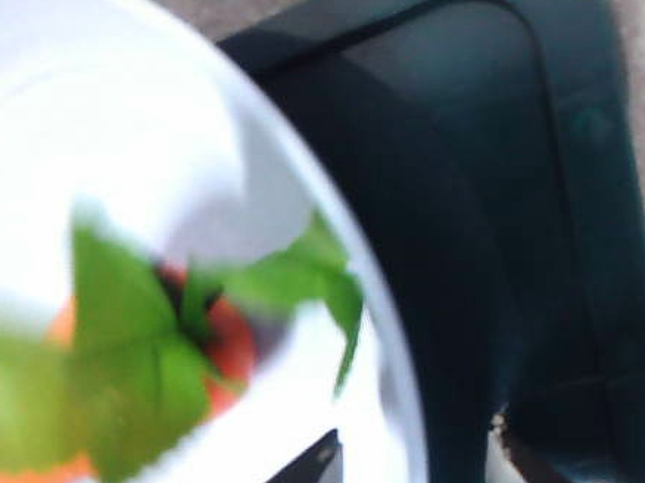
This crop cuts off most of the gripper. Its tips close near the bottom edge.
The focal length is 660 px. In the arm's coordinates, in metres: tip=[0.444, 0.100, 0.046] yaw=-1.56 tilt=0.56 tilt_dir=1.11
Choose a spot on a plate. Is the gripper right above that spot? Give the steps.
Plate: pixel (83, 99)
Where the gripper would land: (422, 477)
Error right in the picture: about -0.092 m
Error up in the picture: about 0.075 m
Picture right, in the arm's axes = (cos(yaw), sin(yaw)) = (cos(-1.56), sin(-1.56)) = (0.011, -1.000)
Picture up, in the arm's axes = (-sin(yaw), cos(yaw)) = (1.000, 0.011)
Move = error right * picture right + error up * picture up = -0.092 * (0.011, -1.000) + 0.075 * (1.000, 0.011) = (0.074, 0.093) m
Goal = tip + move = (0.444, 0.100) + (0.074, 0.093) = (0.518, 0.193) m
Length of the move = sqrt(0.074^2 + 0.093^2) = 0.119 m
Lined up (within 0.02 m)? 0.119 >= 0.02, so no
